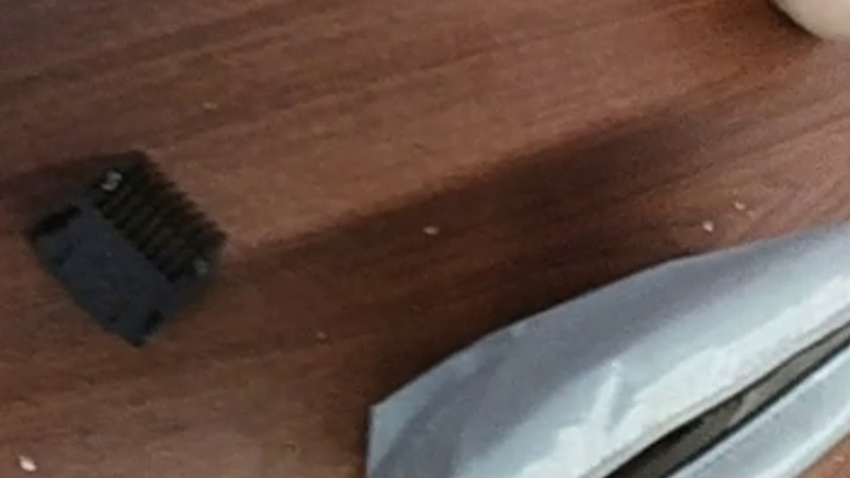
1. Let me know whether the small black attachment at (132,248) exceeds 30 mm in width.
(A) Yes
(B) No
A
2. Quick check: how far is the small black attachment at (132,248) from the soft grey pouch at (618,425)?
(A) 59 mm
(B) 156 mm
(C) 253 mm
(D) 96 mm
B
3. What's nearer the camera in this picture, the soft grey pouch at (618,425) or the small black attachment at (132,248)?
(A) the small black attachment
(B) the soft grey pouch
B
